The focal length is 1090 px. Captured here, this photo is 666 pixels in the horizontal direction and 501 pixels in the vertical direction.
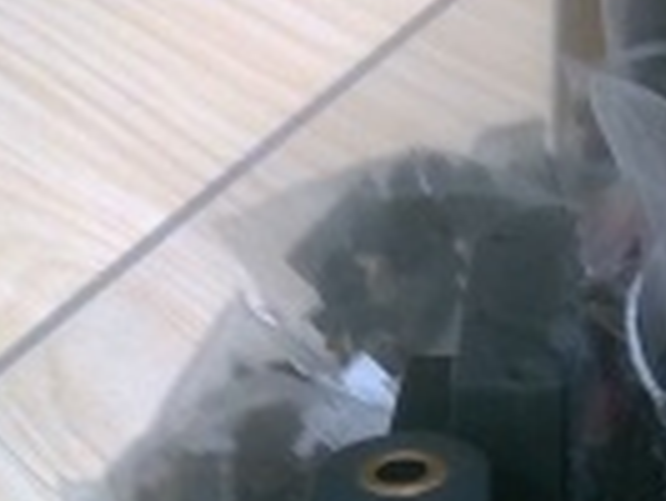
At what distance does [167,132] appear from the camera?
0.288 meters

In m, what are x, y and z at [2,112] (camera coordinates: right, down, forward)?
(-0.083, -0.036, 0.301)

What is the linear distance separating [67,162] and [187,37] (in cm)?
5.6

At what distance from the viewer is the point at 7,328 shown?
0.248 m

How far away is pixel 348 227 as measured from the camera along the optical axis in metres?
0.175

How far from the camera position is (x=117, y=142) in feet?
0.945

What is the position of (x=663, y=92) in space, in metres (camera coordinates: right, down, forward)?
(0.053, -0.025, 0.168)

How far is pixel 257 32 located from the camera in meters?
0.317

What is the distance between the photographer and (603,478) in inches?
3.49

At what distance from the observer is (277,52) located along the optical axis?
0.308 meters

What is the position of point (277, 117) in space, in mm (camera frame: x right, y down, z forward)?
(-13, -34, 288)

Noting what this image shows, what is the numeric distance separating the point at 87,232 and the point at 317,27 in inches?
3.65

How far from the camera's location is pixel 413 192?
173 mm

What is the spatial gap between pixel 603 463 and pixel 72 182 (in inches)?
8.27

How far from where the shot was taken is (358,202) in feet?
0.577

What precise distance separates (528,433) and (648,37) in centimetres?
11.3
